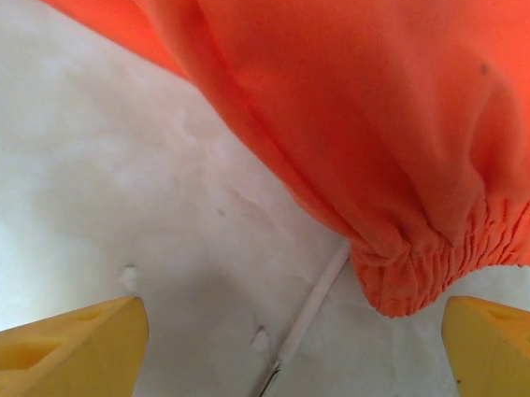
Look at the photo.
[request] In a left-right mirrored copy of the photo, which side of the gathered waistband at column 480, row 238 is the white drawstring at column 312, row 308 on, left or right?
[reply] Right
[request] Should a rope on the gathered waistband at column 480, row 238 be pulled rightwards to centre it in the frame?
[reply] No
